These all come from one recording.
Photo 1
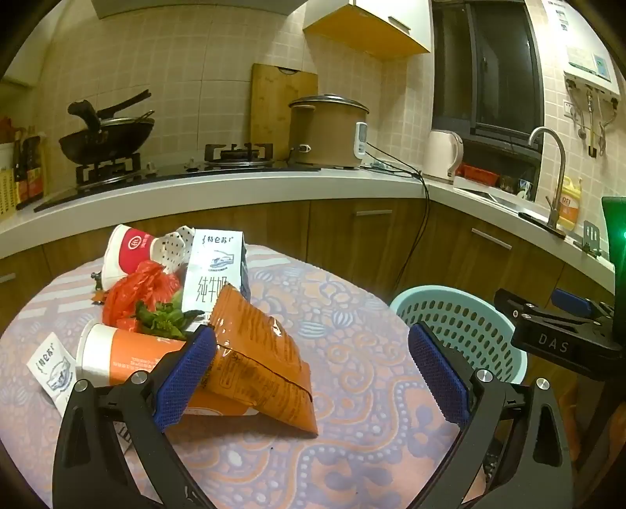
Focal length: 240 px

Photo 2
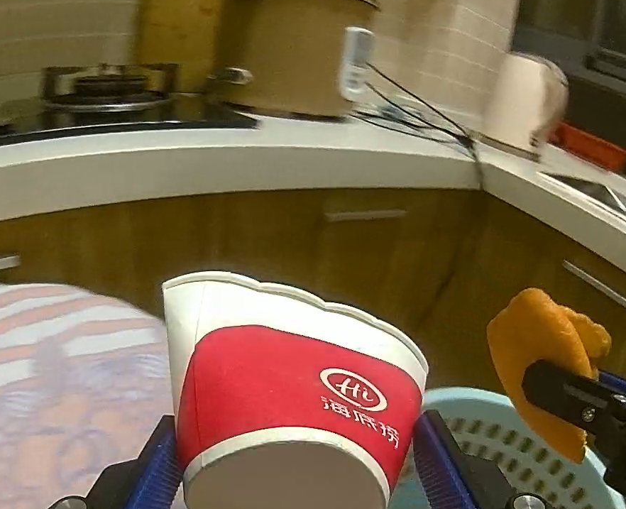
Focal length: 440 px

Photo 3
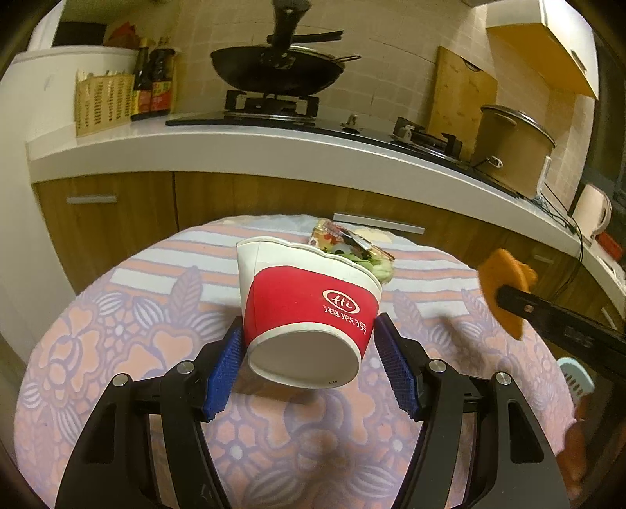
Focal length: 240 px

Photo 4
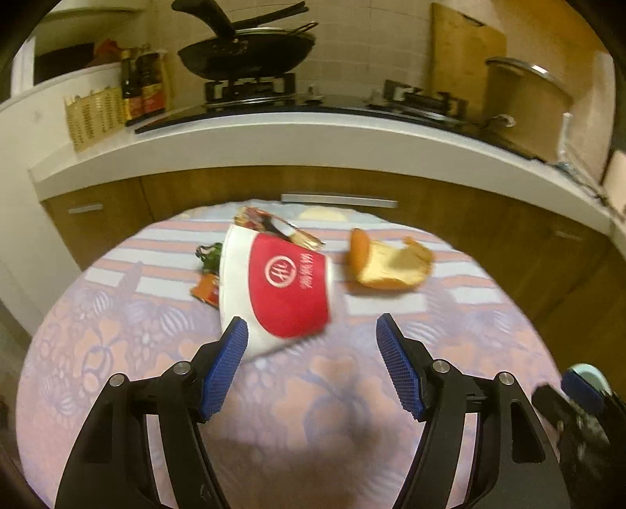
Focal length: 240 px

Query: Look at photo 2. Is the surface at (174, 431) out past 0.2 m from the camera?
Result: no
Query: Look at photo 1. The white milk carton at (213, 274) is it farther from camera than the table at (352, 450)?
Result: yes
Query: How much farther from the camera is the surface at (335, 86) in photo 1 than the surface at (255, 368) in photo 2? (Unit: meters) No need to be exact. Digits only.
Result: 0.86
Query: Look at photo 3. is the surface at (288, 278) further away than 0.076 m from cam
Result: yes
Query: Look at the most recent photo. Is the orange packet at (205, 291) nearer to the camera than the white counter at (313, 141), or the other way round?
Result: orange packet
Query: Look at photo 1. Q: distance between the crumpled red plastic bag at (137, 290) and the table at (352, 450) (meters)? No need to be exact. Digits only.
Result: 0.22
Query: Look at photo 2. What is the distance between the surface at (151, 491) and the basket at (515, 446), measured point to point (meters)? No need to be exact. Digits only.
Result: 0.42
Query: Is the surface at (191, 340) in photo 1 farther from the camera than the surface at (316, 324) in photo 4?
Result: no
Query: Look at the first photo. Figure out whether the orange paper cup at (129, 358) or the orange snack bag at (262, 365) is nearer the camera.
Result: orange paper cup
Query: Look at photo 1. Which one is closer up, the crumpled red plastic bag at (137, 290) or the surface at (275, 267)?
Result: crumpled red plastic bag at (137, 290)
